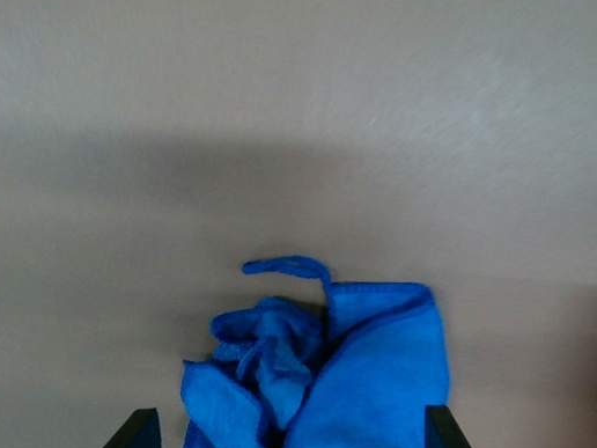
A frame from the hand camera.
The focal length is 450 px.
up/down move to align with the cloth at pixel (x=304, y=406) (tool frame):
down 3 centimetres
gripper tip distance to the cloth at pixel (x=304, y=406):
7 centimetres
